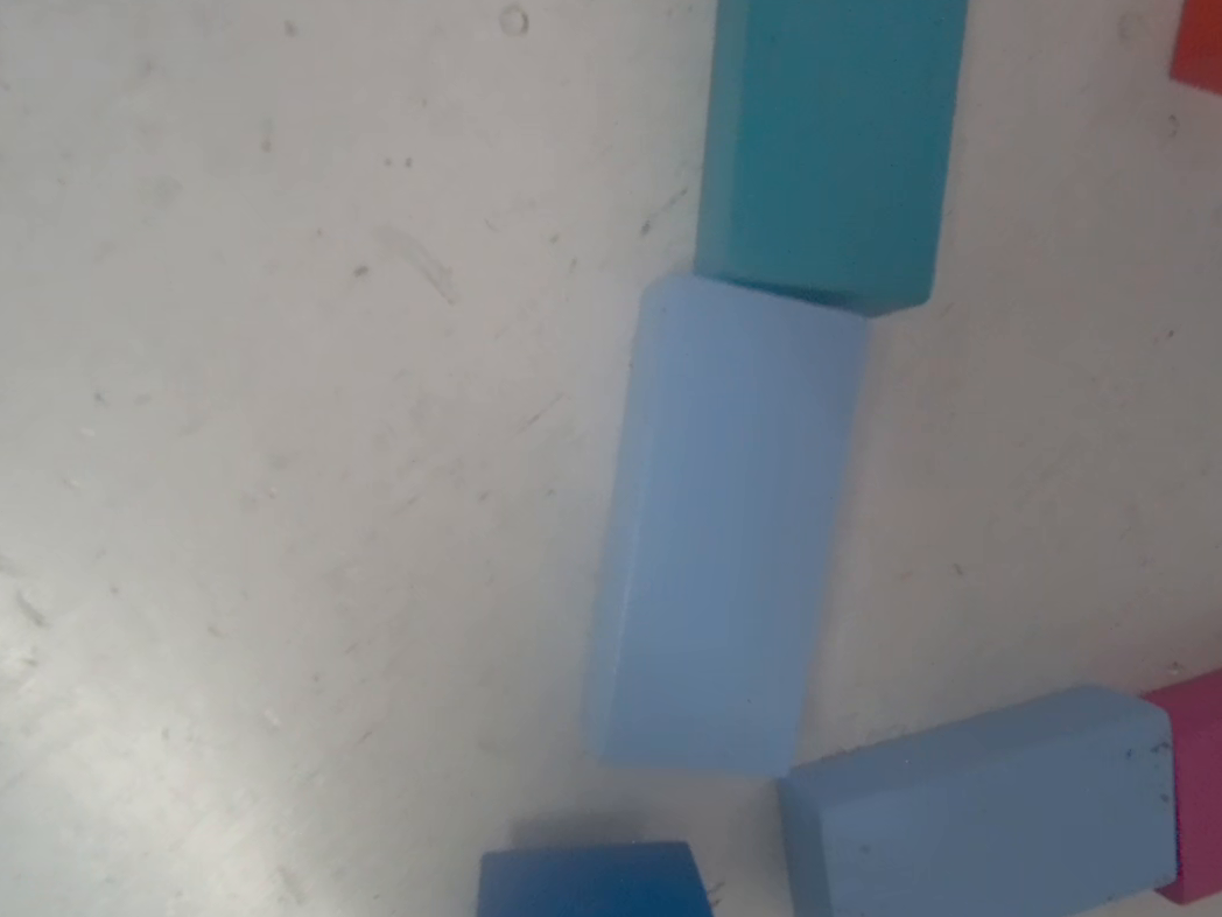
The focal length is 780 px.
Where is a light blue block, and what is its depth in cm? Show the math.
Pixel: (971, 830)
Edge pixels: (791, 887), (1173, 776)
Size in the image = √((1173 − 791)² + (887 − 776)²) = 398 px
True size ≈ 5.6 cm
Depth = focal length × true size ÷ size in the image = 780 × 5.6 ÷ 398 = 11.0 cm
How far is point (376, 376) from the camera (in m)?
0.098
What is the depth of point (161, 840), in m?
0.102
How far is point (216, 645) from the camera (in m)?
0.099
